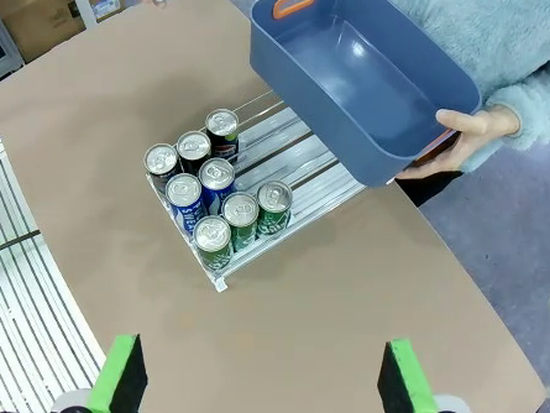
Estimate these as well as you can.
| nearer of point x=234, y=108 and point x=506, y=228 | point x=234, y=108 |
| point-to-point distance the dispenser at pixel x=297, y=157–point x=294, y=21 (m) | 0.269 |
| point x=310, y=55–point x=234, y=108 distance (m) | 0.255 |
